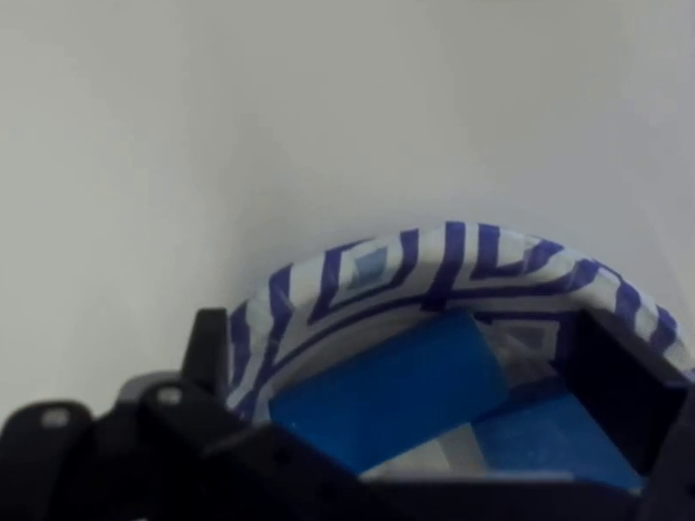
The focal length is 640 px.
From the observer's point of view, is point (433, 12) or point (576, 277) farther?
point (433, 12)

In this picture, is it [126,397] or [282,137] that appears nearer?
[126,397]

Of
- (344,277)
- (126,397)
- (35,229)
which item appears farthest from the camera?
(35,229)

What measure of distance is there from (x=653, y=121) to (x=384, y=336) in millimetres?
109

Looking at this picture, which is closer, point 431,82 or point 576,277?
point 576,277

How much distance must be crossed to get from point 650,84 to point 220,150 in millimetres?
137

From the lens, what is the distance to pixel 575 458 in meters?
0.189

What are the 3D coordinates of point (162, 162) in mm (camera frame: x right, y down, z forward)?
(-59, -31, 197)

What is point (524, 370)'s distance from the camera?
203mm

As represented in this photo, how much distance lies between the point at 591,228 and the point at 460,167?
0.150ft

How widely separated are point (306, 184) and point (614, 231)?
0.324 feet

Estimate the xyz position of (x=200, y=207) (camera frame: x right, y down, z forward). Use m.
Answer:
(-0.047, -0.017, 0.199)

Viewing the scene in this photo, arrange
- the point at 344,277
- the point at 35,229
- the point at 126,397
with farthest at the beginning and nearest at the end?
1. the point at 35,229
2. the point at 344,277
3. the point at 126,397

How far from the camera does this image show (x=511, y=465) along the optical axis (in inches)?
7.55

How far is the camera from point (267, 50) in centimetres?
20.0

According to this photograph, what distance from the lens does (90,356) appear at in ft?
0.642

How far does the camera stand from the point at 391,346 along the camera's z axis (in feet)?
0.632

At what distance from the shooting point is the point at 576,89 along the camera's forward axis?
0.211 m

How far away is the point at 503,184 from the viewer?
20.9 centimetres

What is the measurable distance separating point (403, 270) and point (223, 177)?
0.067 m

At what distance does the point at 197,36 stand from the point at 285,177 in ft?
0.173

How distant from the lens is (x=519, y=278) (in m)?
0.180

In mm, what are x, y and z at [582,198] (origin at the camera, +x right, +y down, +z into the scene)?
(74, -20, 212)
